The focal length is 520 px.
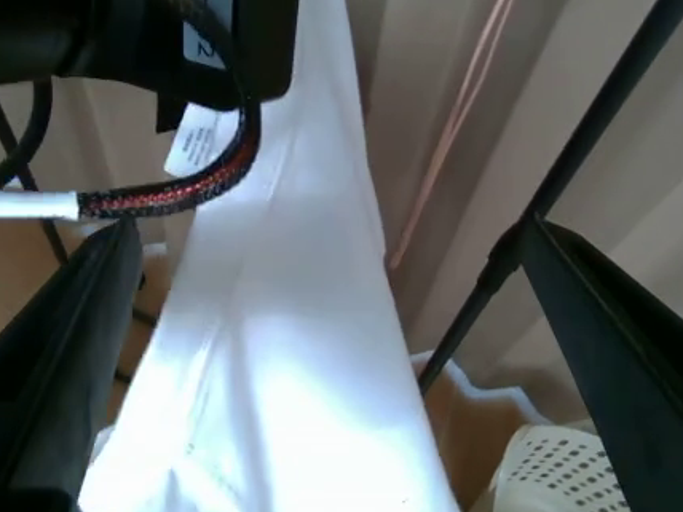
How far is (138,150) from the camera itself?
1.092 m

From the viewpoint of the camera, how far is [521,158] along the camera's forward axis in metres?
0.800

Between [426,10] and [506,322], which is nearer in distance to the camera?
[426,10]

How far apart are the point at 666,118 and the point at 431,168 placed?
0.329 metres

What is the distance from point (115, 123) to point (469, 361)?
39.11 inches

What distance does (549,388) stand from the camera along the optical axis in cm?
127.5

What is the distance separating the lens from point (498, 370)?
1286 millimetres

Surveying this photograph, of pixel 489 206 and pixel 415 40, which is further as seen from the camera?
pixel 489 206

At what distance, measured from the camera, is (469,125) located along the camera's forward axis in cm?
78.6

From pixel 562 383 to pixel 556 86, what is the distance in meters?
0.785

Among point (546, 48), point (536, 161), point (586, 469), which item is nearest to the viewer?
point (546, 48)

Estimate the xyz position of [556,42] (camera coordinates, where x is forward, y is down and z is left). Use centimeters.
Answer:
(64.6, -26.0, -26.0)

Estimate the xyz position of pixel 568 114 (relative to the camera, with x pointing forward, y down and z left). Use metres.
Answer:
(0.743, -0.198, -0.316)

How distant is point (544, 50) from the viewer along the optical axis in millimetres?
654

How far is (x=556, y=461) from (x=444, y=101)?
0.759 meters

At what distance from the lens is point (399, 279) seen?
1123mm

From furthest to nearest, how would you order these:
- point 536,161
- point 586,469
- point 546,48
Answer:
1. point 586,469
2. point 536,161
3. point 546,48

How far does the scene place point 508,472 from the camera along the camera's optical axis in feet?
3.266

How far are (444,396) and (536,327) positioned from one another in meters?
0.347

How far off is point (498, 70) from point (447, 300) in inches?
21.13

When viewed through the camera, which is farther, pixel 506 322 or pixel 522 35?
pixel 506 322

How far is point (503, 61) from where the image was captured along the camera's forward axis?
693mm

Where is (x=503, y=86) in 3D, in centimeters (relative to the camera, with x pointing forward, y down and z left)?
(71.3, -22.8, -21.8)
